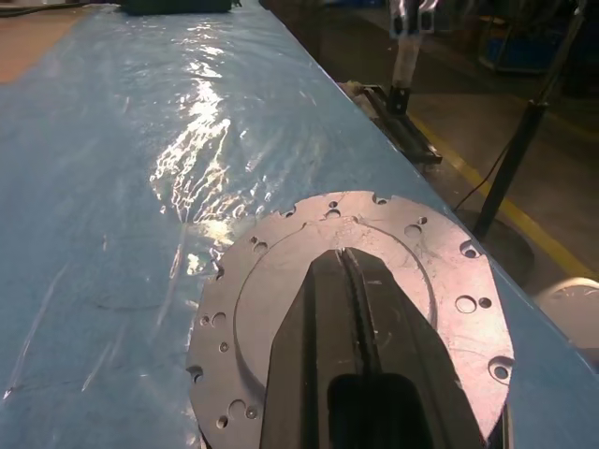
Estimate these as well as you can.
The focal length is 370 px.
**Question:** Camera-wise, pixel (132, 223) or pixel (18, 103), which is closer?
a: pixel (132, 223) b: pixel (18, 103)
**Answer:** a

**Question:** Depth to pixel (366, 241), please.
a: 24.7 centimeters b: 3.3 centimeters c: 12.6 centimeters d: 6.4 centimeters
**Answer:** c

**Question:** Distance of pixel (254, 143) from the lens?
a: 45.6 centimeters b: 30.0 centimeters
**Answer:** b

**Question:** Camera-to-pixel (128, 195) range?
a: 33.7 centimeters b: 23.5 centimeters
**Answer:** b

